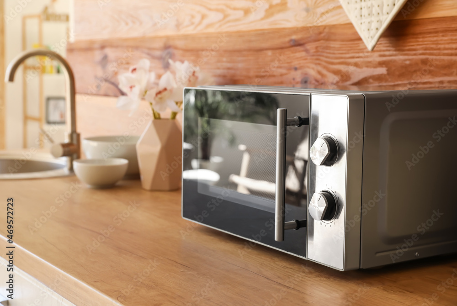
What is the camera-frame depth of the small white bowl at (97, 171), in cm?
248.7
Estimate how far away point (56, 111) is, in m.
7.435
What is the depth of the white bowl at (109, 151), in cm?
263.7
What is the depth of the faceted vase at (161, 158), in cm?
247.5
